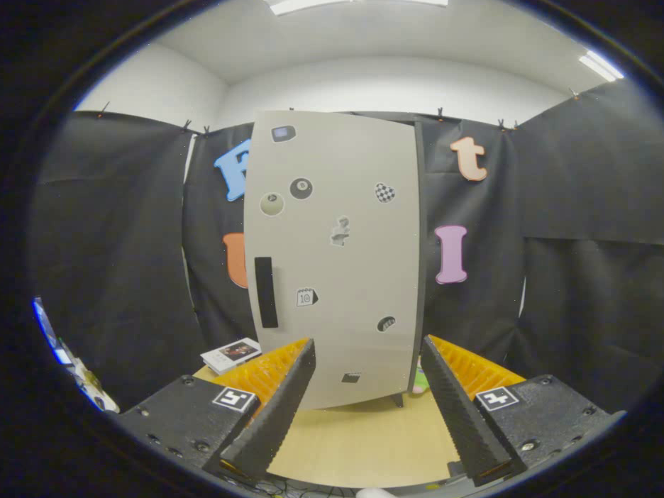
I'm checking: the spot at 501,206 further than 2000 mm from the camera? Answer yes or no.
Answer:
No.
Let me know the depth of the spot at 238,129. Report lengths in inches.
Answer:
45.1 in.
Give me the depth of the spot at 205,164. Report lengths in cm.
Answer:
116.3 cm.
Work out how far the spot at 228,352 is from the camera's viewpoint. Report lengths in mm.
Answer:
761 mm.
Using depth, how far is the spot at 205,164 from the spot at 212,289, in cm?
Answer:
82.4 cm.
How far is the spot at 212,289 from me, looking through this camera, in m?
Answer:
1.134 m.
